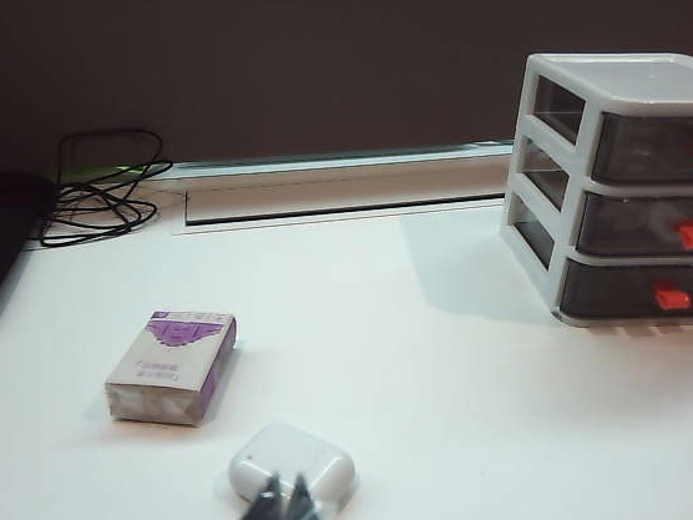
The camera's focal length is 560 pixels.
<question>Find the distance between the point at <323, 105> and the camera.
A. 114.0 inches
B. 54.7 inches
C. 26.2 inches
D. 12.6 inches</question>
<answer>C</answer>
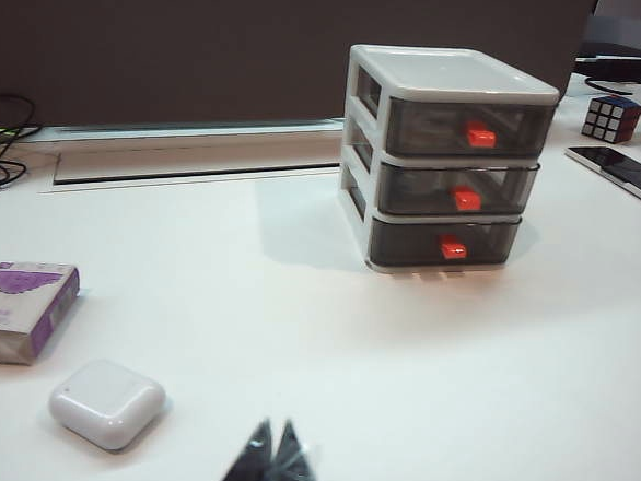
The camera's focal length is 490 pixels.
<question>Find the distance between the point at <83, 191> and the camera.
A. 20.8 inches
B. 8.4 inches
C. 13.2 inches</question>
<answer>A</answer>
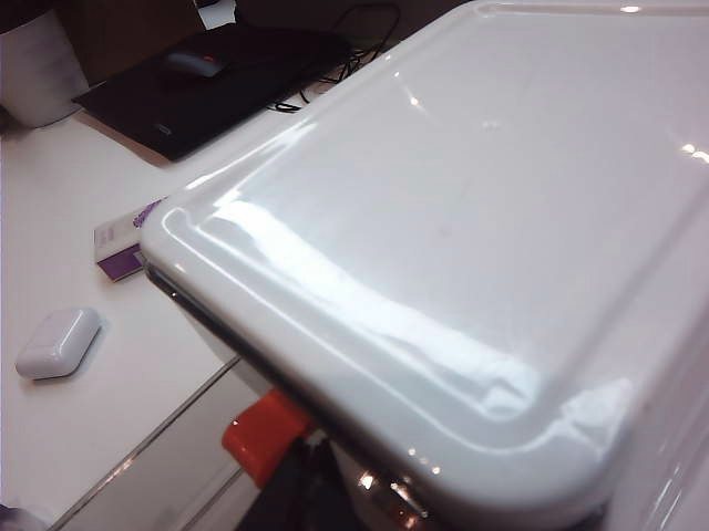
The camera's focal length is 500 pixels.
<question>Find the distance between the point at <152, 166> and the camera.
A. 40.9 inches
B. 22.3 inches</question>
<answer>B</answer>
